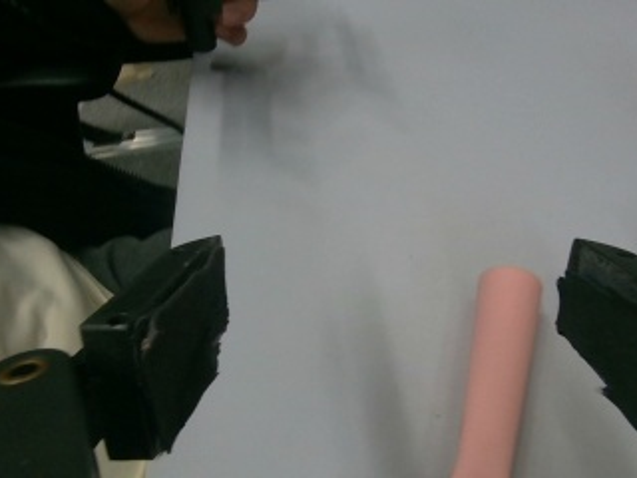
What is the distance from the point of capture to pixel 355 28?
415 millimetres

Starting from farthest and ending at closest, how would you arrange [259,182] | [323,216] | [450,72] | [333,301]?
[450,72] → [259,182] → [323,216] → [333,301]

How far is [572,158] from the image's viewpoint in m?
0.280

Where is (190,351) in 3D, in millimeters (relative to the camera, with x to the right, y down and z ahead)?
(-23, 20, 78)

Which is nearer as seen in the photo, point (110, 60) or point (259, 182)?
point (259, 182)

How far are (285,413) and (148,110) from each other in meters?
1.431

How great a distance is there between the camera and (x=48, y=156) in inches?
13.16

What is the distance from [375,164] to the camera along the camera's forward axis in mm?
297

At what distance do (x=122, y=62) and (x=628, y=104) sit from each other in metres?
0.413

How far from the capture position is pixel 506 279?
0.646 ft

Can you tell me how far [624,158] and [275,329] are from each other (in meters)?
0.254

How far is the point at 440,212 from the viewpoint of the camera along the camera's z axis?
0.264m

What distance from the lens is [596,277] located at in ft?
0.263

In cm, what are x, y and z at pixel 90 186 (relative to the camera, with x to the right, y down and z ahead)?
(-17.9, -4.2, 35.4)

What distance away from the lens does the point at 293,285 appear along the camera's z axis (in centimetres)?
24.4

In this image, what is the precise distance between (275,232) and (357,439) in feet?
0.425

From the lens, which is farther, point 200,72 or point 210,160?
point 200,72

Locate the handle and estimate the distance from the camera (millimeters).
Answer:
[500,367], 175 millimeters
